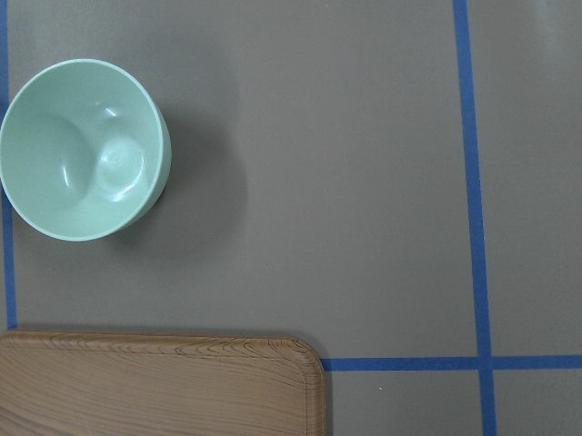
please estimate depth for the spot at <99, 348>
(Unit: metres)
0.347 m
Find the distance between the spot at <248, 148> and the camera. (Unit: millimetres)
349 mm
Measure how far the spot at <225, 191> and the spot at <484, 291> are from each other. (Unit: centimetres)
21.7 cm
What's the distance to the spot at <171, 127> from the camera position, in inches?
14.1 in
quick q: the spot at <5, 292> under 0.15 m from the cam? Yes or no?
No
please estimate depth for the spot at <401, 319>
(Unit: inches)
12.9 in
